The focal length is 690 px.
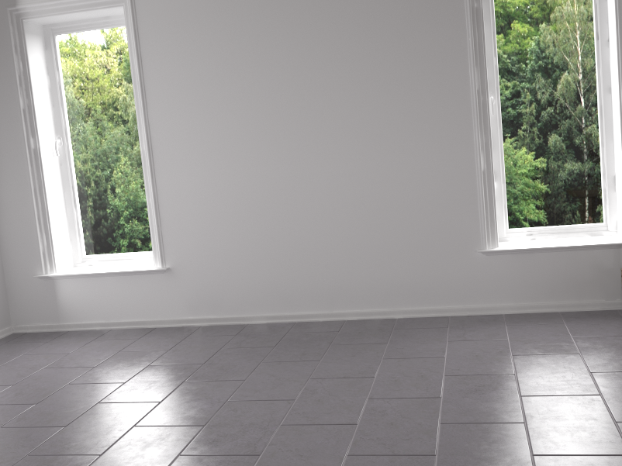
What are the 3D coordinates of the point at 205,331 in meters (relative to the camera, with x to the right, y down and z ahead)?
(-0.63, 0.59, 4.17)

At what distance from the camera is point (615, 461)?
6.92ft

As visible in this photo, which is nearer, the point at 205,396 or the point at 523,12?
the point at 205,396

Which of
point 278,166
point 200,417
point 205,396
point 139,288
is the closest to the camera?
point 200,417

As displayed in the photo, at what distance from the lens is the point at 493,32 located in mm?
3934

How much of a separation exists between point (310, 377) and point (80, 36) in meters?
2.81

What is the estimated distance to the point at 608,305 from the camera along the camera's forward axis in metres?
3.76

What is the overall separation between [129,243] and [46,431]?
6.45ft

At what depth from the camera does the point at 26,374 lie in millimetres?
3652

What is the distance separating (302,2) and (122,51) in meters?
1.31

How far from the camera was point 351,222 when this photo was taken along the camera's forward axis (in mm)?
4027

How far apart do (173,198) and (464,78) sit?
1880 mm

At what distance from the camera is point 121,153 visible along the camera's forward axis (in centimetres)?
458

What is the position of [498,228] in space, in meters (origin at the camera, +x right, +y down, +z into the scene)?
(1.12, -0.03, 4.08)

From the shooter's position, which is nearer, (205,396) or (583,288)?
(205,396)

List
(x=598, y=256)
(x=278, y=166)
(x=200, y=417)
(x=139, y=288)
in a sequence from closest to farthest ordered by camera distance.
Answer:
1. (x=200, y=417)
2. (x=598, y=256)
3. (x=278, y=166)
4. (x=139, y=288)

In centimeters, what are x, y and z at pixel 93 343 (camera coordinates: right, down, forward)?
(-129, 66, 414)

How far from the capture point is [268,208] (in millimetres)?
4127

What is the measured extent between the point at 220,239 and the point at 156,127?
0.79 metres

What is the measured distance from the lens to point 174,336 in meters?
4.13

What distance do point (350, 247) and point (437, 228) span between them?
52cm

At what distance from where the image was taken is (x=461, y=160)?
151 inches
